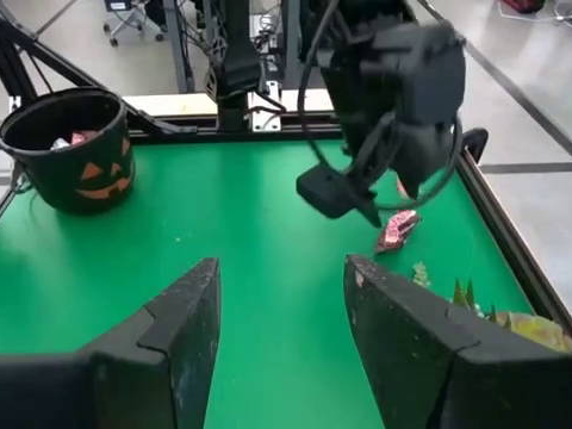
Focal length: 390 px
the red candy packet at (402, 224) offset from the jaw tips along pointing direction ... 0.369 m.
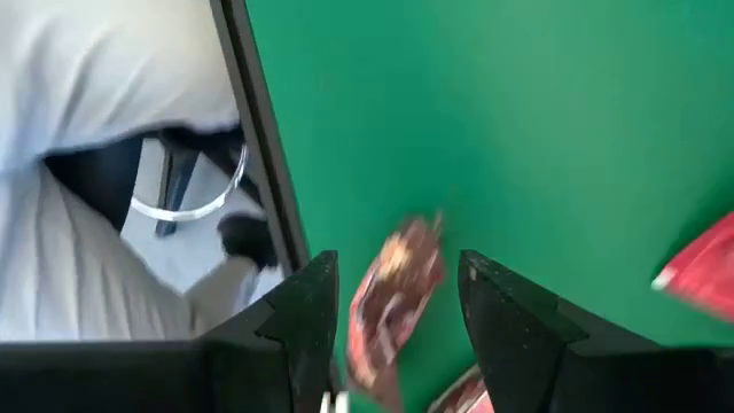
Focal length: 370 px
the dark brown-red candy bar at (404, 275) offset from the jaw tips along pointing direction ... 0.053 m.
